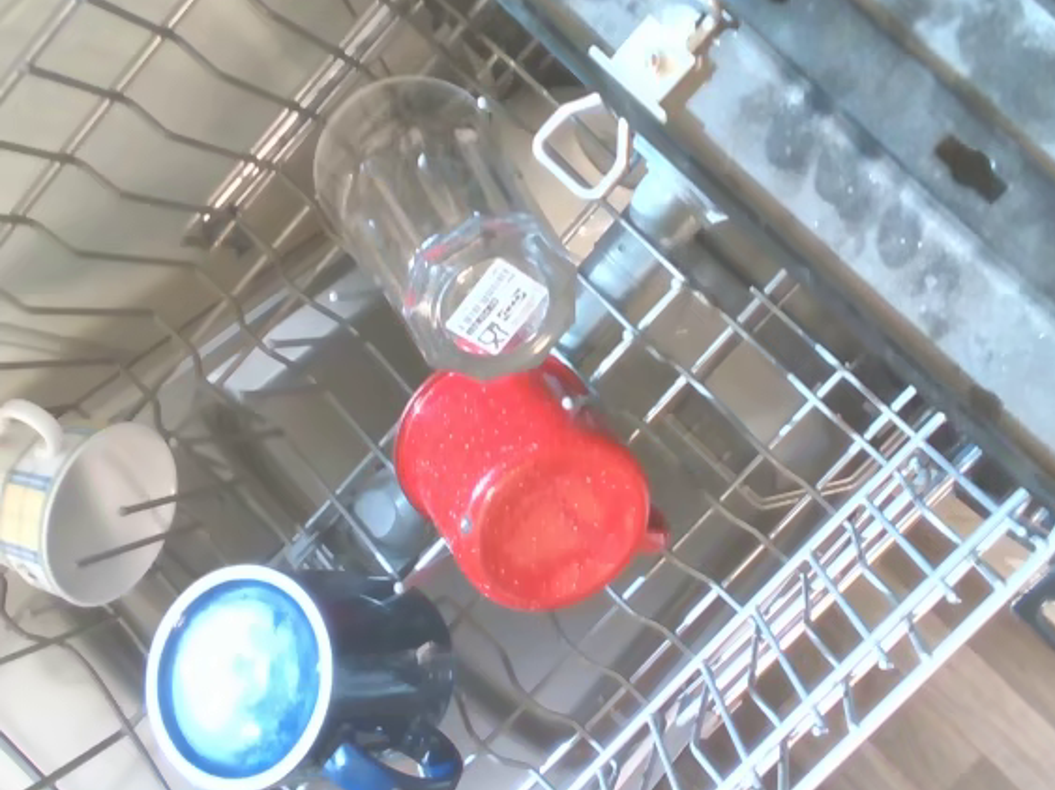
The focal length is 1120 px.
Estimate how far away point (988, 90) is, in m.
0.29
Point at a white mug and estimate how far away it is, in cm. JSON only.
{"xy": [75, 498], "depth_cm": 48.1}
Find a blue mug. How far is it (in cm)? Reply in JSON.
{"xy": [302, 689], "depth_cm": 41.9}
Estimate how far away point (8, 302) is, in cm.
47.5
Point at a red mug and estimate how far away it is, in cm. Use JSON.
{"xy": [527, 510], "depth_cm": 42.2}
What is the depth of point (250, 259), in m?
0.55
